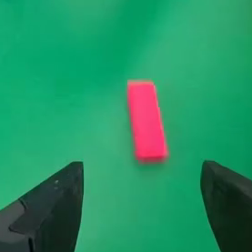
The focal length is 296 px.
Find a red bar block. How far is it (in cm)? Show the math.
Location: (146, 121)
Edges: (131, 123), (161, 118)
Span in pixels = sqrt((161 - 131)**2 + (123 - 118)**2) = 30 px
Physical span ~ 2.8 cm
Distance = focal length * physical span / span in pixels = 296 * 2.8 / 30 = 27.6 cm
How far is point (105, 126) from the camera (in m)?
0.273
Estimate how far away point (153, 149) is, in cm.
24.9
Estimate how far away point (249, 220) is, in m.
0.075
